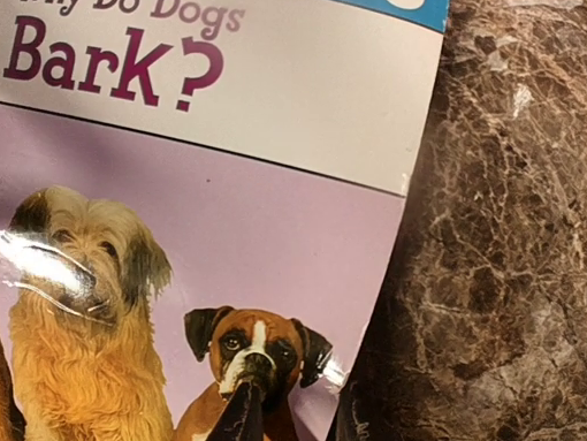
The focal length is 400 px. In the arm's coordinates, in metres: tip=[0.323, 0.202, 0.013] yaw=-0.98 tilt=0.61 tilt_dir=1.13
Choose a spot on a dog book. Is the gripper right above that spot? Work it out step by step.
Dog book: pixel (185, 106)
Going straight down, the gripper lands at: (300, 402)
Gap right in the picture ≈ -0.023 m
Gap up in the picture ≈ 0.074 m
Picture right, in the arm's axes = (cos(yaw), sin(yaw)) = (cos(-0.98), sin(-0.98)) = (0.557, -0.830)
Picture up, in the arm's axes = (-sin(yaw), cos(yaw)) = (0.830, 0.557)
Move = gap right × picture right + gap up × picture up = -0.023 × (0.557, -0.830) + 0.074 × (0.830, 0.557) = (0.049, 0.060) m
New position = tip + move = (0.323, 0.202) + (0.049, 0.060) = (0.372, 0.262) m
Distance to move = √(0.049² + 0.060²) = 0.077 m
Lined up (within 0.02 m)? 0.077 ≥ 0.02, so no
